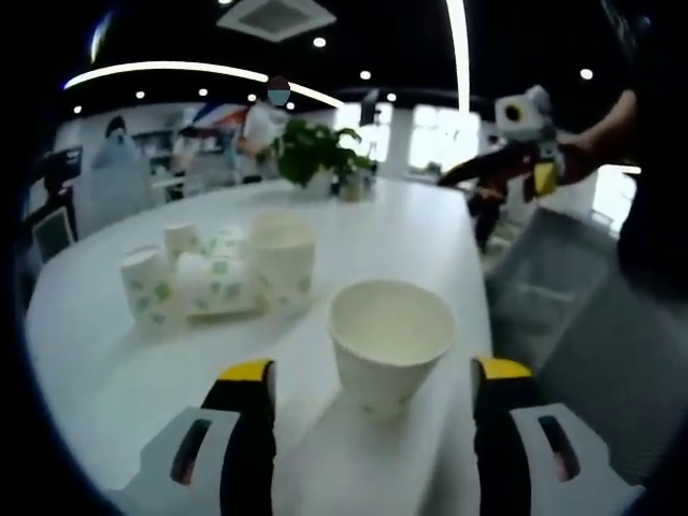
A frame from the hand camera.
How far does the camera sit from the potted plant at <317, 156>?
690 millimetres
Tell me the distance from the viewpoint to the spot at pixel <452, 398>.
154 millimetres
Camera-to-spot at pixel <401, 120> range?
4432 millimetres
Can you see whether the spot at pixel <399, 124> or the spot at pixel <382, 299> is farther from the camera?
The spot at pixel <399, 124>
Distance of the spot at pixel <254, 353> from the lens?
177 millimetres
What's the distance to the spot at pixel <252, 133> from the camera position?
1171 millimetres
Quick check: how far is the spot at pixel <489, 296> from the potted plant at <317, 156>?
652 millimetres
